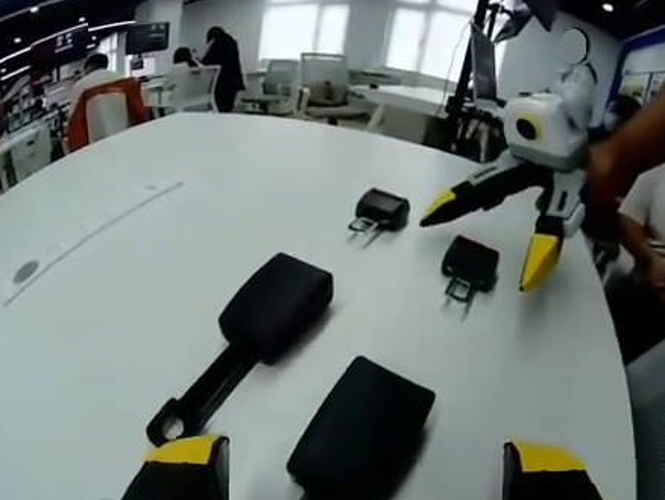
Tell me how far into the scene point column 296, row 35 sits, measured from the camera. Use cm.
415.8 centimeters, roughly.
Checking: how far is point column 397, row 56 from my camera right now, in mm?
Estimated at 3779 millimeters.
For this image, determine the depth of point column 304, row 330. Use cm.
Roughly 21.3 centimeters.
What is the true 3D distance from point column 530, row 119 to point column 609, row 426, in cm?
About 26.3 centimeters.
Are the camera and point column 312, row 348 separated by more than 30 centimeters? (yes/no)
no
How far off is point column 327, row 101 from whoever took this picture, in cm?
About 249.4 centimeters.
